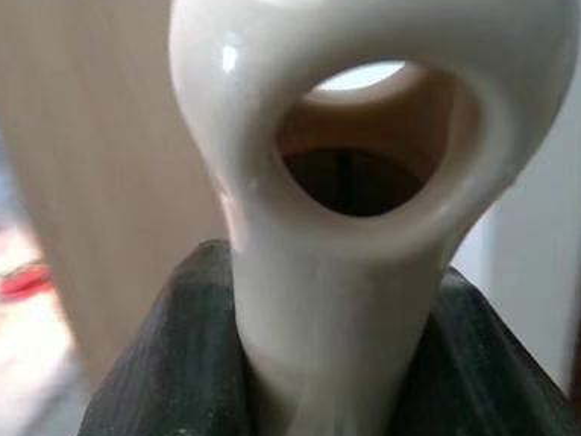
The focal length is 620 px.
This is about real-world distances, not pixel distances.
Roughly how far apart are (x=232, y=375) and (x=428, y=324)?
0.03 meters

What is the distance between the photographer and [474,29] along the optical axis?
6.2cm

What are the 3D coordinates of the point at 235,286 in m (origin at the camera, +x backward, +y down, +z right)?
(-0.067, 0.007, -0.006)

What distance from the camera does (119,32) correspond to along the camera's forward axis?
79.8 cm

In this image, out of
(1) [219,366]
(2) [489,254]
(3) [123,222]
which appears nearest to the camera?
(1) [219,366]

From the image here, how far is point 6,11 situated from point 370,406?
0.83 meters

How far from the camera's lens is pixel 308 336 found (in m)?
0.06

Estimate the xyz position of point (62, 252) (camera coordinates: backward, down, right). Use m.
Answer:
(-0.873, 0.050, -0.328)

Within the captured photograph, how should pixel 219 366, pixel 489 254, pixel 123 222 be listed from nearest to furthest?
1. pixel 219 366
2. pixel 489 254
3. pixel 123 222

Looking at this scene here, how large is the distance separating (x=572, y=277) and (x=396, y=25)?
29.28 inches

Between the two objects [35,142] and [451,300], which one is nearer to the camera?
[451,300]

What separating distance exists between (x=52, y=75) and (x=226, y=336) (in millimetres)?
810

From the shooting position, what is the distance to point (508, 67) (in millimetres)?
65

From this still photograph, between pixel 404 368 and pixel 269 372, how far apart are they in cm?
1.5

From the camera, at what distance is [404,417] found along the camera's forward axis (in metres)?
0.08

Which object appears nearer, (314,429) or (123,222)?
(314,429)

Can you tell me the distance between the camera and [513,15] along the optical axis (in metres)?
0.06

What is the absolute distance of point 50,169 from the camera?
0.82 m

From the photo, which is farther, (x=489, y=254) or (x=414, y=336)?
(x=489, y=254)

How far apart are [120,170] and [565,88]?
32.62 inches

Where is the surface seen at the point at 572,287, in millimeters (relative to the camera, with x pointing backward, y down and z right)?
(-738, 82, 331)

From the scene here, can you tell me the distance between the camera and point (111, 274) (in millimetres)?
915

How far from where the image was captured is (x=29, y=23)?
2.528 ft
